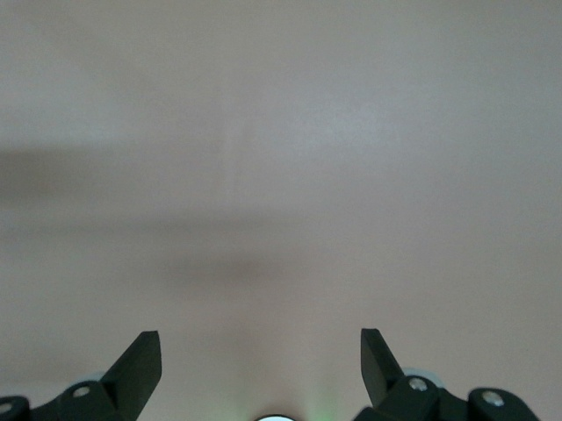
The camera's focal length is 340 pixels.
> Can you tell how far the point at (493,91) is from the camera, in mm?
618
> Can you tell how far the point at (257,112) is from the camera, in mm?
637
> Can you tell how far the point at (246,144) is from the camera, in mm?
645
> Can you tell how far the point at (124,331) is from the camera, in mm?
703
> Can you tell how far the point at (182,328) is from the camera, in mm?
699
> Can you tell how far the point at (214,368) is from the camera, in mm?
710
